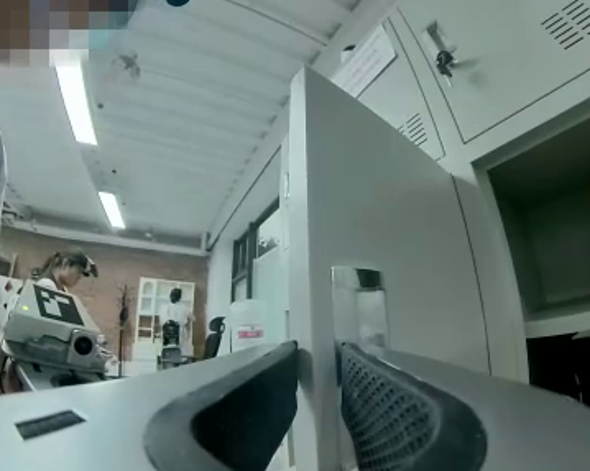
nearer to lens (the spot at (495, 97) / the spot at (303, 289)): The spot at (303, 289).
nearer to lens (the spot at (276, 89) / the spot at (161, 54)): The spot at (161, 54).
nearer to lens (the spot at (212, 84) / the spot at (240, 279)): The spot at (212, 84).
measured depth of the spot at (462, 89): 0.28 meters.
